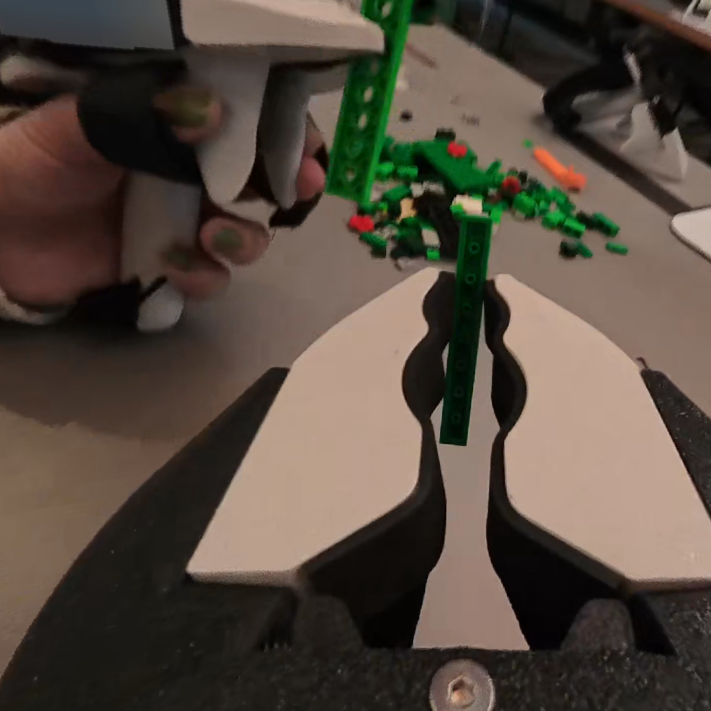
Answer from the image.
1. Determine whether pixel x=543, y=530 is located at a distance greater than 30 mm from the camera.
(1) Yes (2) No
1
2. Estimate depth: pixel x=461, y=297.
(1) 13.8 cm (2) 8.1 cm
1
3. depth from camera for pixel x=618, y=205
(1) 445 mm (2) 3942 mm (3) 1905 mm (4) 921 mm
1
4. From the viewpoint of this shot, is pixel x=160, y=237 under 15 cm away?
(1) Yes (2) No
2
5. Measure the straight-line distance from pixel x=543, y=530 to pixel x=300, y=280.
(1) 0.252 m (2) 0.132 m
1
